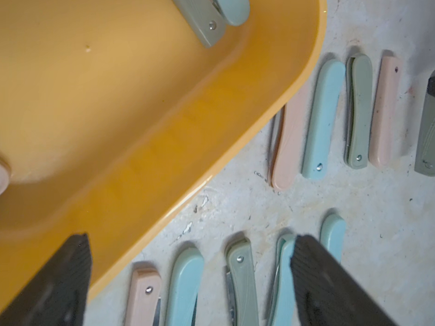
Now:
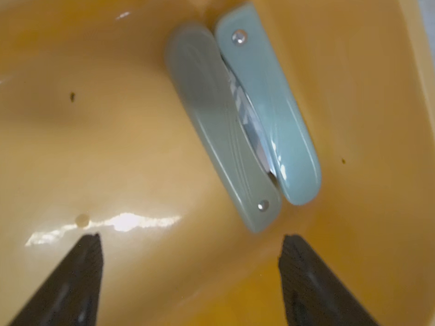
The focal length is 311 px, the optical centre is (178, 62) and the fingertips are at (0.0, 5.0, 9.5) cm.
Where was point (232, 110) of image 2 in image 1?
out of view
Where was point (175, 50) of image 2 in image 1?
out of view
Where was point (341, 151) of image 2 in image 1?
out of view
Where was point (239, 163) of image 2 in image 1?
out of view
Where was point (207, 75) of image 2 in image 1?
out of view
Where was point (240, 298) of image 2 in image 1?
[212, 95]
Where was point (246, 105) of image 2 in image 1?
out of view
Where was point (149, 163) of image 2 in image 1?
[129, 3]
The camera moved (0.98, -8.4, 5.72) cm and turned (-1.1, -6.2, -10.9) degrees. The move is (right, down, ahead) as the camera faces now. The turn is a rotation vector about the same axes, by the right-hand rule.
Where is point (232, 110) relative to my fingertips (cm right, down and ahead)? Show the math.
Same point in image 1: out of view, so can't triangulate
Depth by eye ≈ 13.8 cm
Right of the camera = (x − centre x) × depth / focal length = (232 − 178) × 13.8 / 311 = 2.4 cm
Down from the camera = (y − centre y) × depth / focal length = (110 − 62) × 13.8 / 311 = 2.1 cm
From the fingertips = (right, down, depth) − fingertips = (2.4, 2.1, 13.8) − (0.0, 5.0, 9.5) = (2.4, -2.9, 4.3) cm
Between the fingers? no
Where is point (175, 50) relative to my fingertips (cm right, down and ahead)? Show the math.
Same point in image 1: out of view, so can't triangulate
Depth by eye ≈ 12.7 cm
Right of the camera = (x − centre x) × depth / focal length = (175 − 178) × 12.7 / 311 = -0.1 cm
Down from the camera = (y − centre y) × depth / focal length = (50 − 62) × 12.7 / 311 = -0.5 cm
From the fingertips = (right, down, depth) − fingertips = (-0.1, -0.5, 12.7) − (0.0, 5.0, 9.5) = (-0.1, -5.5, 3.2) cm
Between the fingers? no
